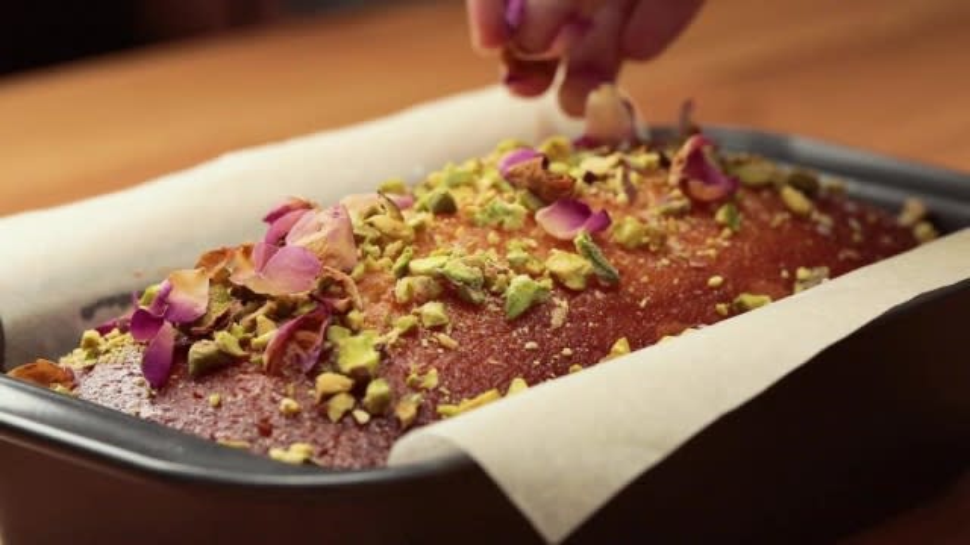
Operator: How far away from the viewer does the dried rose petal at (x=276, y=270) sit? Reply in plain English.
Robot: Measured from the camera, the dried rose petal at (x=276, y=270) is 0.462 meters away.
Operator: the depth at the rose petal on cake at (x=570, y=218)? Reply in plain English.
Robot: Along the camera's viewing axis, the rose petal on cake at (x=570, y=218) is 0.505 meters out.
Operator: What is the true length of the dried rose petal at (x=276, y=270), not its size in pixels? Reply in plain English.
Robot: The estimated length of the dried rose petal at (x=276, y=270) is 0.018 meters.
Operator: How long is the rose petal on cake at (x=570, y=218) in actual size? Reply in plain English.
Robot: The true length of the rose petal on cake at (x=570, y=218), not its pixel size, is 0.017 meters.
